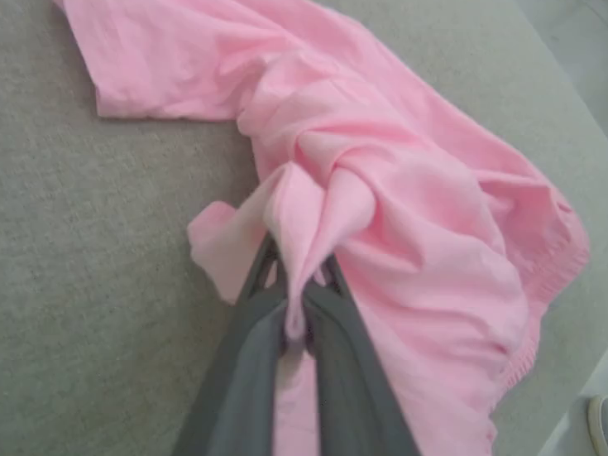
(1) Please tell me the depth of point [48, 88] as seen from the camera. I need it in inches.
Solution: Point [48, 88] is at a depth of 5.9 in.
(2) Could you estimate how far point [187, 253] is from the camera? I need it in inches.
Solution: In camera coordinates, point [187, 253] has a depth of 6.2 in.
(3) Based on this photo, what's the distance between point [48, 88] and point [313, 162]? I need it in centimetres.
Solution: The straight-line distance between point [48, 88] and point [313, 162] is 10.9 cm.
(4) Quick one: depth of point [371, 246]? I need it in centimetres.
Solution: The camera sees point [371, 246] at a depth of 14.9 cm.
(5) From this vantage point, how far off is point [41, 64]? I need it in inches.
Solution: From the viewpoint of this photo, point [41, 64] is 6.0 in away.
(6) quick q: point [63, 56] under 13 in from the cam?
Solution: Yes.
